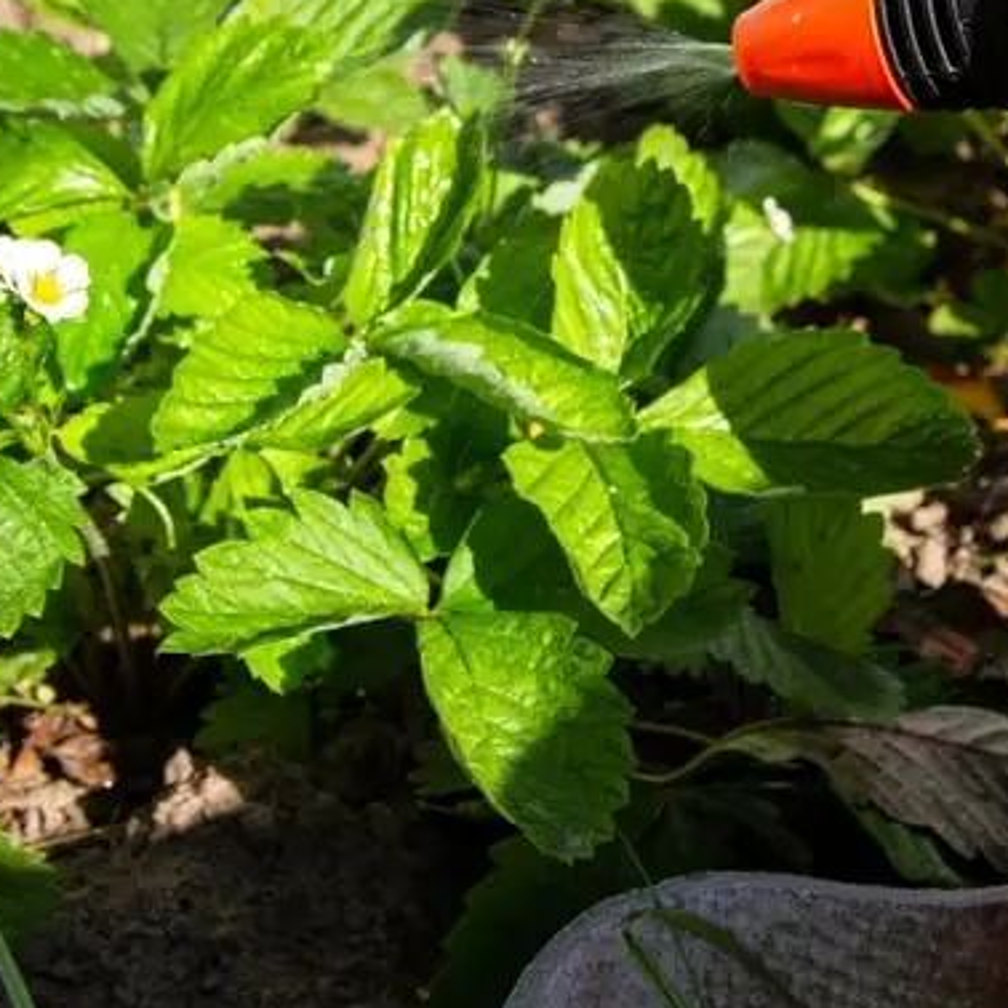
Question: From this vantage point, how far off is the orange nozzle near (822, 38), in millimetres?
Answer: Depth: 634 mm.

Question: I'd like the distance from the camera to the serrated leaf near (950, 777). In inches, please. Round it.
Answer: The serrated leaf near (950, 777) sits about 29 in away.

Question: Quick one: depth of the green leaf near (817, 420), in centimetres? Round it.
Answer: Approximately 74 cm.

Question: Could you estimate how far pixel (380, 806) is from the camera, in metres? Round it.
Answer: That's 0.77 m.

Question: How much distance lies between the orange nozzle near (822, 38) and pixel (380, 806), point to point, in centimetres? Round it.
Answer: Just about 22 cm.

